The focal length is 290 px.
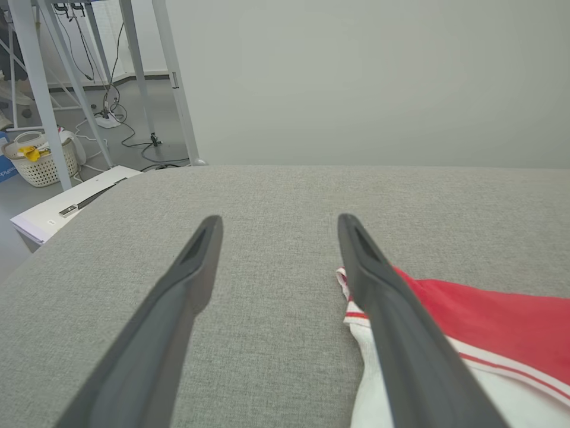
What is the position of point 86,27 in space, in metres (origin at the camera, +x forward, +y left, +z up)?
(2.013, 1.495, 1.415)

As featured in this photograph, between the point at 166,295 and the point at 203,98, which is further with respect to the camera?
the point at 203,98

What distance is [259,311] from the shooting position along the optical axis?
22.0 centimetres

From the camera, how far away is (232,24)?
51.8 cm

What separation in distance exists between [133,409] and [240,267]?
20.2cm

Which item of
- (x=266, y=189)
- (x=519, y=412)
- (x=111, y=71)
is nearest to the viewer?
(x=519, y=412)

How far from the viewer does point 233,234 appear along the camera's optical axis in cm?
29.1

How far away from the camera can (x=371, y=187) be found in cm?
35.1

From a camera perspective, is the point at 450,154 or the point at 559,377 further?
the point at 450,154

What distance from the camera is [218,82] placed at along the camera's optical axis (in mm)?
586

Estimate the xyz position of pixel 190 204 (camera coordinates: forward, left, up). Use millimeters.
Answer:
(343, 114, 12)

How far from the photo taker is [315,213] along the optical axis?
31.1 centimetres

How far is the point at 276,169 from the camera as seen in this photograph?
1.341ft

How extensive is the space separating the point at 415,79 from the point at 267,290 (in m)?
0.48

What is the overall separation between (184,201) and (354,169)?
0.741 ft

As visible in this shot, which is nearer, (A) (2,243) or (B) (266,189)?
(B) (266,189)

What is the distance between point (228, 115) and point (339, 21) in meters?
0.28

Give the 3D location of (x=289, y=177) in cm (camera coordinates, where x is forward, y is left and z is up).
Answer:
(38.5, -0.6, 4.9)

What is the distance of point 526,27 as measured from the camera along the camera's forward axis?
448 millimetres

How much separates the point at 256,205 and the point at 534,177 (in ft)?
1.11

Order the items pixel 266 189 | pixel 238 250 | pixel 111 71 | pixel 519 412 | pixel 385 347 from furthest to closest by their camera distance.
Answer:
pixel 111 71, pixel 266 189, pixel 238 250, pixel 519 412, pixel 385 347

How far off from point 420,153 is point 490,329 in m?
0.46

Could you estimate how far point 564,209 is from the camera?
0.980 feet
